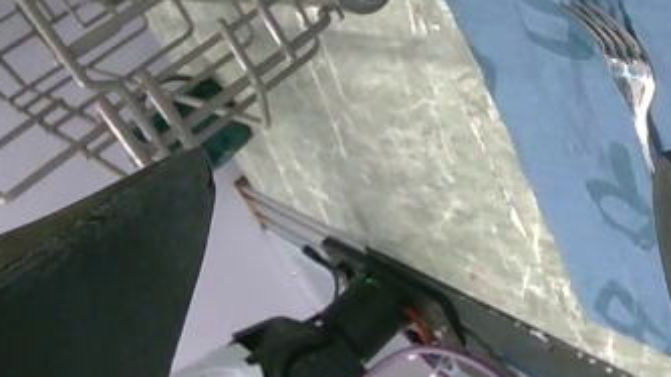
How far do the fingertips need to slide left or right to match up with the metal fork? (Unit: cm) Tell me briefly. 7.4 cm to the right.
From this vantage point, how far off is the metal fork? (Unit: cm) Tell me briefly. 31.5 cm, roughly.
